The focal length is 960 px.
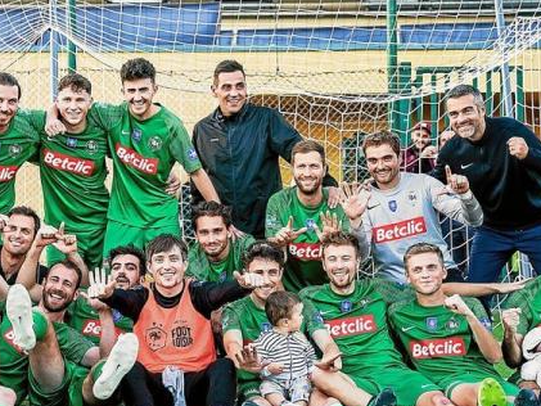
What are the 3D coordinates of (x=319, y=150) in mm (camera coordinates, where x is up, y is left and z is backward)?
(284, -265, -5246)

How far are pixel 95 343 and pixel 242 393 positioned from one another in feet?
3.07

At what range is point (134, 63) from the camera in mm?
5305

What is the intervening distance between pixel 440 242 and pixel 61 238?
6.85ft

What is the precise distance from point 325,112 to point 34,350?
5.45 meters

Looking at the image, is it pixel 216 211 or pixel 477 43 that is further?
pixel 477 43

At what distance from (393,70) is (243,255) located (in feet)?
10.9

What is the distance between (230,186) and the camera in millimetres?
5704

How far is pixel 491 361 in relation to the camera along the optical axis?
4.58 m

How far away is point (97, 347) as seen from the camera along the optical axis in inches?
190

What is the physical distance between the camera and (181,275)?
15.3 ft

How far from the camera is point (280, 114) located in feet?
19.1

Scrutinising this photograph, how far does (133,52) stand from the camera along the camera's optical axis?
7873mm

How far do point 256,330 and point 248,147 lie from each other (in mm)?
1379

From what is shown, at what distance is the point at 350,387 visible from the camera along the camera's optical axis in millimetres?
4465

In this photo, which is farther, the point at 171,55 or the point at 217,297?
the point at 171,55

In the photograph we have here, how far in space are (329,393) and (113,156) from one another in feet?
6.33

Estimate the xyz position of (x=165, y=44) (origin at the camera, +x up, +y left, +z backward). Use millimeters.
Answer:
(1346, 892, -8063)

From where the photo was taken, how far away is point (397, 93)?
806 cm

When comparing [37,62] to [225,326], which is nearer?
[225,326]

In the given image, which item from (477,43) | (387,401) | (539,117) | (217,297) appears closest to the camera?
(387,401)

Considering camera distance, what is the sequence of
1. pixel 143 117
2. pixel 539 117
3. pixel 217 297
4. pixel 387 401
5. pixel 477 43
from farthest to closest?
pixel 539 117
pixel 477 43
pixel 143 117
pixel 217 297
pixel 387 401

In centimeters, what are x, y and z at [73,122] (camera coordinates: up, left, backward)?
(46, 112, -537)
